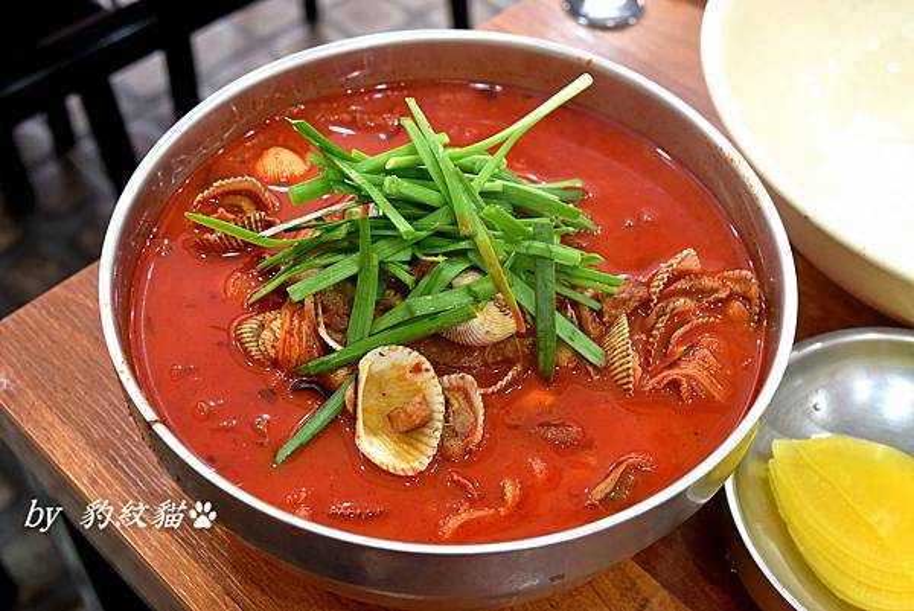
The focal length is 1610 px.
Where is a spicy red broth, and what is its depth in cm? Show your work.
Location: (511, 444)
Edges: (136, 361), (762, 329)
Apparent size = √((762 - 136)² + (361 - 329)²) = 627 px
True size ≈ 21.6 cm
Depth = focal length · true size / apparent size = 1610 · 21.6 / 627 = 55.5 cm
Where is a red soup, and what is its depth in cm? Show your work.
Location: (524, 412)
Edges: (136, 316), (762, 334)
Apparent size = √((762 - 136)² + (334 - 316)²) = 626 px
True size ≈ 21.8 cm
Depth = focal length · true size / apparent size = 1610 · 21.8 / 626 = 56.1 cm
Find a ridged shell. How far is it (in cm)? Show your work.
Location: (389, 395)
Edges: (392, 346), (401, 474)
Apparent size = √((401 - 392)² + (474 - 346)²) = 128 px
True size ≈ 4.3 cm
Depth = focal length · true size / apparent size = 1610 · 4.3 / 128 = 54.1 cm
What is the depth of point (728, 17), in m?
0.69
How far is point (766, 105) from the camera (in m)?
0.71
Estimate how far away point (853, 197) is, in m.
0.69
